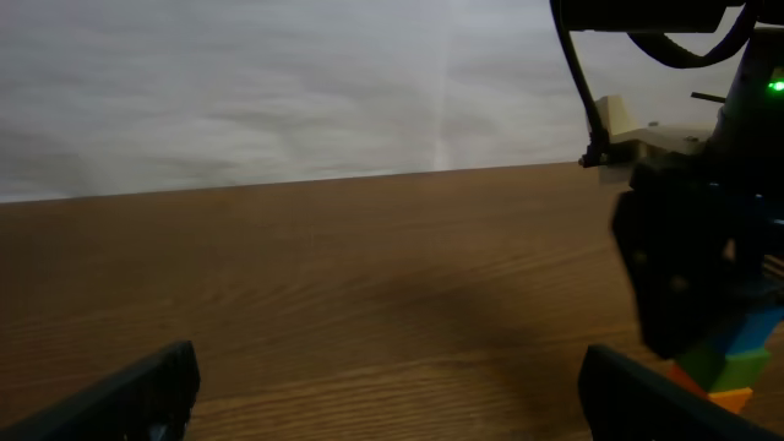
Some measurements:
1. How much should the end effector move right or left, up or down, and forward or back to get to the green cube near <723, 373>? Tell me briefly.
It's 0.179 m to the right, 0.095 m down and 0.096 m forward.
